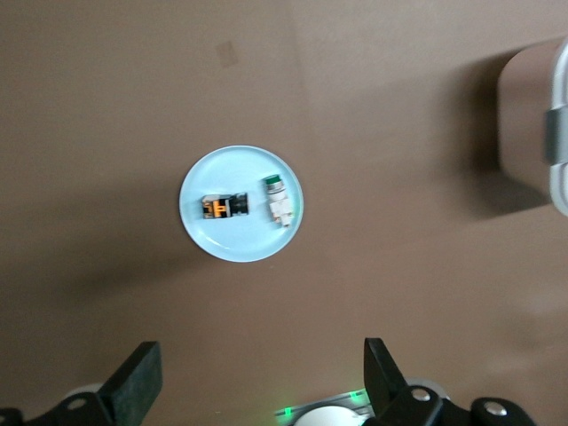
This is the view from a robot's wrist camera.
Q: right of the claw: the light blue plate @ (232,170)?
A: Nope
Q: Do you know how far the fingertips are from the small white-and-green component? Reply in plain English.
A: Roughly 14.0 inches.
Q: Compute the distance along the gripper's forward axis from the finger tips to the light blue plate. Reply in plain English.
A: Roughly 14.4 inches.
Q: Camera frame question: should the TCP go up or down to point at the light blue plate? Reply in plain English.
A: Shift up, then it points at the light blue plate.
